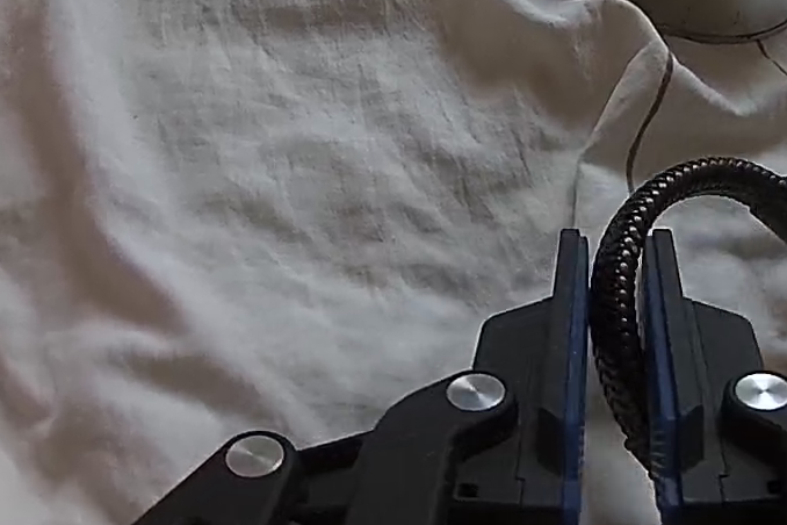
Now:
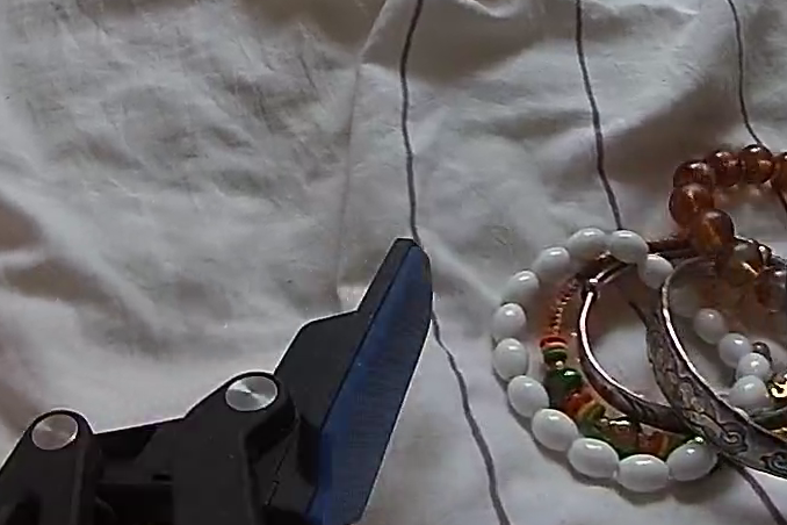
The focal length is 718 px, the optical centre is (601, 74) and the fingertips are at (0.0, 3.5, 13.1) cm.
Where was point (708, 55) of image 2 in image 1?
out of view
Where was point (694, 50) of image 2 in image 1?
out of view
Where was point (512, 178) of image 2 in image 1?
[740, 306]
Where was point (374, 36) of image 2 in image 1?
[605, 125]
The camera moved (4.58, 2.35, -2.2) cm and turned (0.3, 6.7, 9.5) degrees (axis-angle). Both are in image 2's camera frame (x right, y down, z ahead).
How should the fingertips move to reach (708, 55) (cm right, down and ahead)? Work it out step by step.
Match in image 1: out of view, so can't triangulate
Depth ≈ 21.7 cm
Right of the camera = (x - centre x) × depth / focal length = (708 - 601) × 21.7 / 718 = 3.2 cm
Down from the camera = (y - centre y) × depth / focal length = (55 - 74) × 21.7 / 718 = -0.6 cm
From the fingertips = (right, down, depth) - fingertips = (3.2, -0.6, 21.7) - (0.0, 3.5, 13.1) = (3.2, -4.1, 8.6) cm
Would the fingertips close on that exact spot? no
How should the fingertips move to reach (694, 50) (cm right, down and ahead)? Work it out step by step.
Match in image 1: out of view, so can't triangulate
Depth ≈ 21.8 cm
Right of the camera = (x - centre x) × depth / focal length = (694 - 601) × 21.8 / 718 = 2.8 cm
Down from the camera = (y - centre y) × depth / focal length = (50 - 74) × 21.8 / 718 = -0.7 cm
From the fingertips = (right, down, depth) - fingertips = (2.8, -0.7, 21.8) - (0.0, 3.5, 13.1) = (2.8, -4.2, 8.7) cm
Would the fingertips close on that exact spot? no
